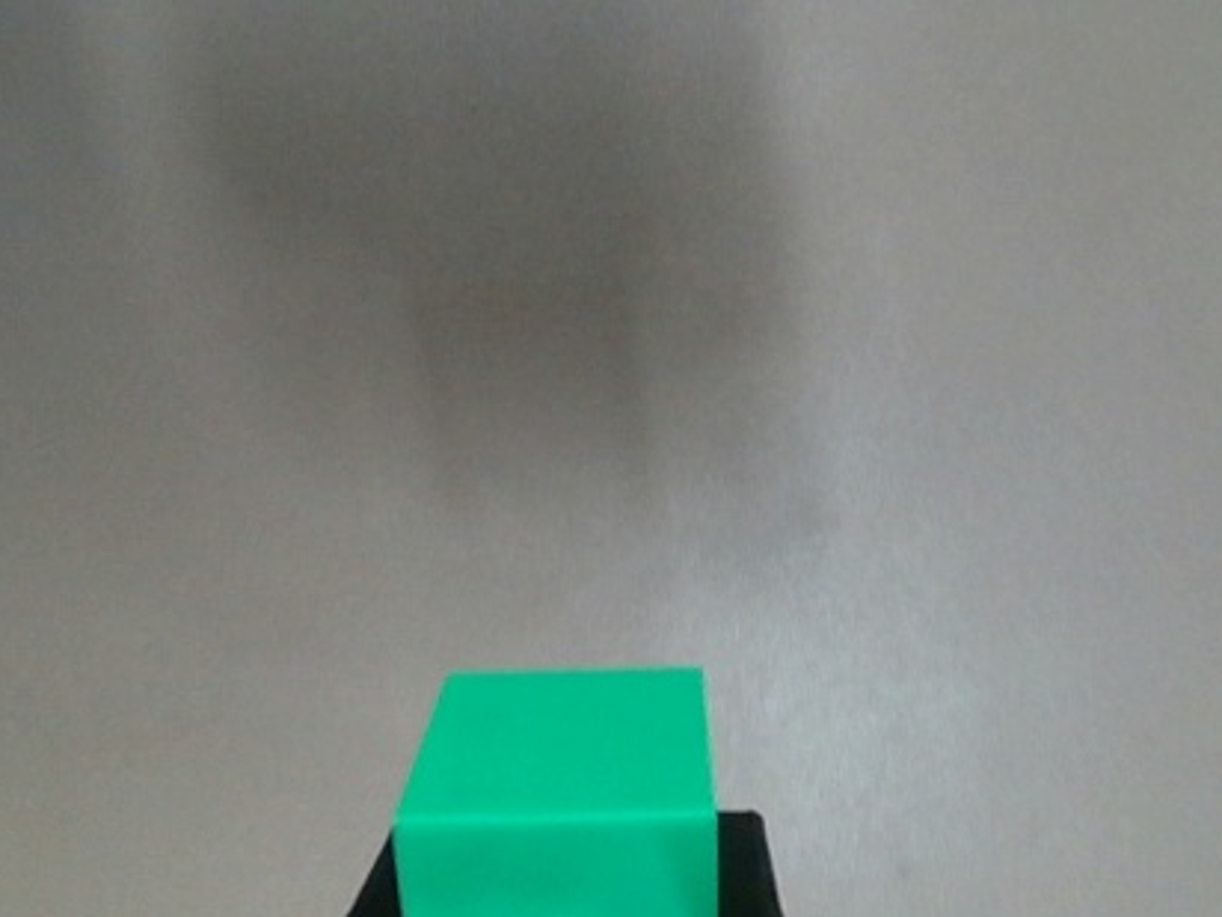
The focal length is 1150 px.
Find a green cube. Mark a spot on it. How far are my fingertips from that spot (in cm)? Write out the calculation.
Where the fingertips would meet: pixel (577, 873), depth ≈ 16.4 cm
Green cube: pixel (559, 820), depth ≈ 12.1 cm
Forward = object depth − fingertip depth = 12.1 − 16.4 = -4.3 cm
Right of the fingertips ≈ 0.1 cm
Down from the fingertips ≈ -2.1 cm
Distance = √(forward² + right² + down²) = √((-4.3)² + 0.1² + (-2.1)²) = 4.8 cm
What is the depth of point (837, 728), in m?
0.29
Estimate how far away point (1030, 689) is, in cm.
28.8
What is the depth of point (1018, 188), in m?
0.27
